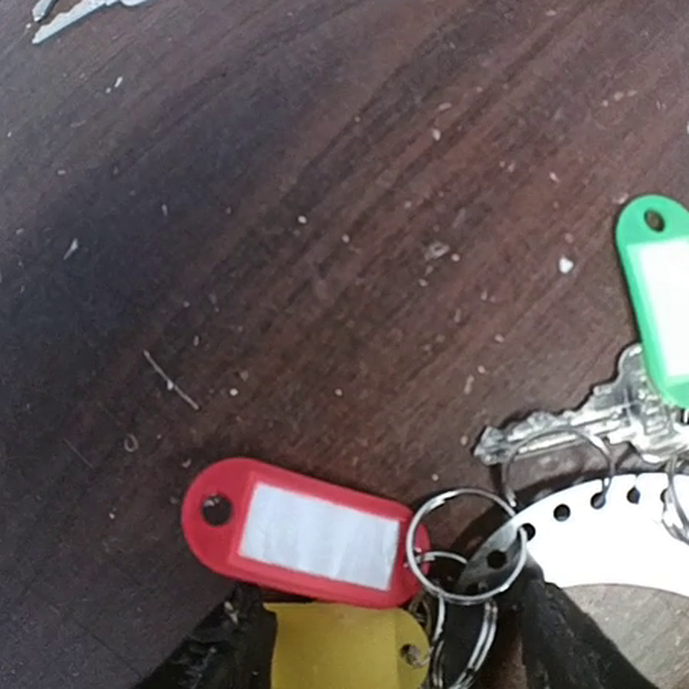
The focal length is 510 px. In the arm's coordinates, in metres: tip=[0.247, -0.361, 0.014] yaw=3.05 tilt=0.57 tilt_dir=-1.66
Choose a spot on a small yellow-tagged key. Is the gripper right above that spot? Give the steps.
Small yellow-tagged key: at (336, 648)
Where the gripper would land: (398, 606)
Offset right in the image ≈ -0.011 m
Offset up in the image ≈ -0.007 m
Image right, in the arm's axes = (cos(yaw), sin(yaw)) = (cos(3.05), sin(3.05)) = (-0.996, 0.091)
Image up, in the arm's axes = (-sin(yaw), cos(yaw)) = (-0.091, -0.996)
Move = offset right × image right + offset up × image up = -0.011 × (-0.996, 0.091) + (-0.007) × (-0.091, -0.996) = (0.012, 0.006) m
Goal = tip + move = (0.247, -0.361) + (0.012, 0.006) = (0.259, -0.355) m
Distance to move = √(0.012² + 0.006²) = 0.013 m
Lined up (within 0.02 m)? 0.013 < 0.02, so yes
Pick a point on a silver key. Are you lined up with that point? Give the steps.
Silver key: at (624, 412)
Where the gripper would land: (398, 606)
Offset right in the image ≈ 0.049 m
Offset up in the image ≈ 0.039 m
Image right, in the arm's axes = (cos(yaw), sin(yaw)) = (cos(3.05), sin(3.05)) = (-0.996, 0.091)
Image up, in the arm's axes = (-sin(yaw), cos(yaw)) = (-0.091, -0.996)
Move = offset right × image right + offset up × image up = 0.049 × (-0.996, 0.091) + 0.039 × (-0.091, -0.996) = (-0.052, -0.034) m
Goal = tip + move = (0.247, -0.361) + (-0.052, -0.034) = (0.195, -0.395) m
Distance to move = √((-0.052)² + (-0.034)²) = 0.062 m
Lined up (within 0.02 m)? 0.062 ≥ 0.02, so no
